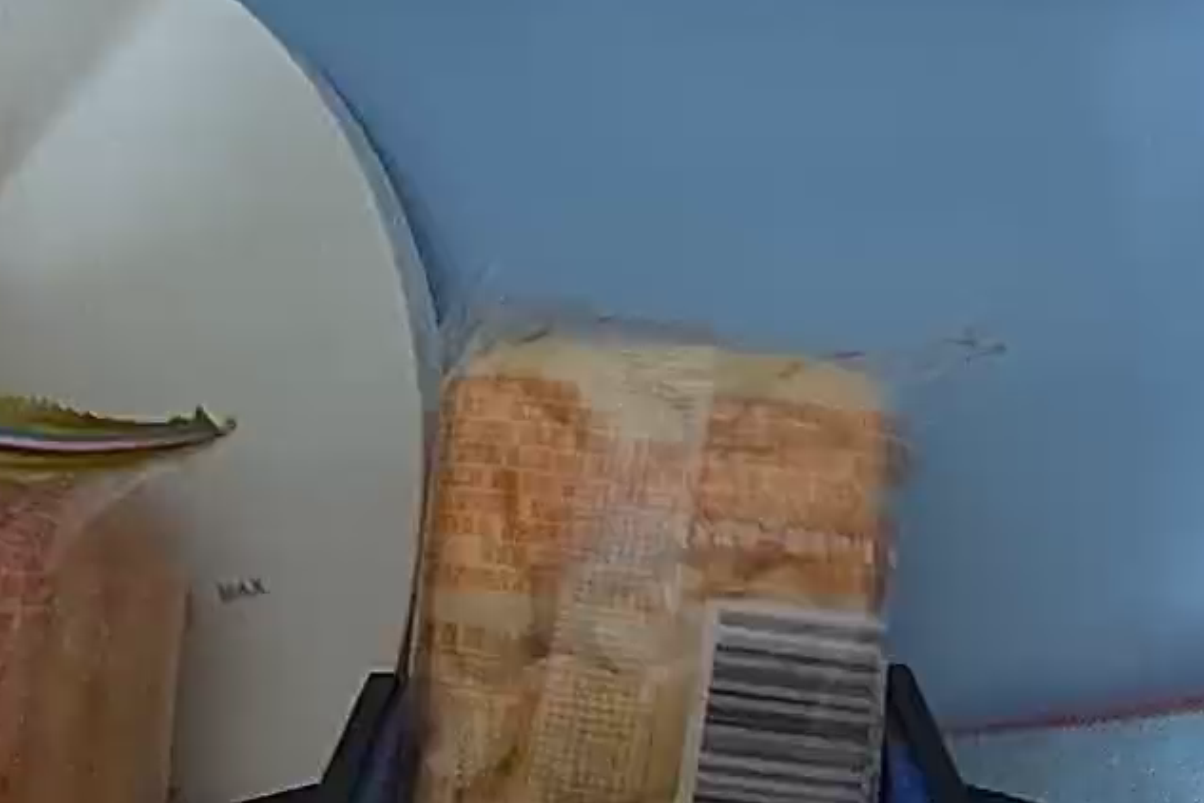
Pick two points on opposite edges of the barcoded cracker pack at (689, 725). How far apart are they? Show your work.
Physical size ≈ 4.3 cm
Edges: (425, 699), (879, 744)
Apparent size = √((879 - 425)² + (744 - 699)²) = 456 px
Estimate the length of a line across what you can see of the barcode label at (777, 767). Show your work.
Physical size ≈ 1.8 cm
Edges: (688, 757), (877, 779)
Apparent size = √((877 - 688)² + (779 - 757)²) = 190 px
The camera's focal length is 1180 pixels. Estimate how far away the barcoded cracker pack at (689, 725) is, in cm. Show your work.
Depth = focal length · physical size / apparent size = 1180 · 4.3 / 456 = 11.1 cm
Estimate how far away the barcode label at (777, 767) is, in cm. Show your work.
Depth = focal length · physical size / apparent size = 1180 · 1.8 / 190 = 11.2 cm
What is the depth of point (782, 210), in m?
0.141
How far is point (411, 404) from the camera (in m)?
0.129
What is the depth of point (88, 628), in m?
0.114
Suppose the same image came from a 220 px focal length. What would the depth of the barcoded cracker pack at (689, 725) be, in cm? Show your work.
Depth = focal length · physical size / apparent size = 220 · 4.3 / 456 = 2.1 cm
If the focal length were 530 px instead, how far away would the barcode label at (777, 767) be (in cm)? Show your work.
Depth = focal length · physical size / apparent size = 530 · 1.8 / 190 = 5.0 cm
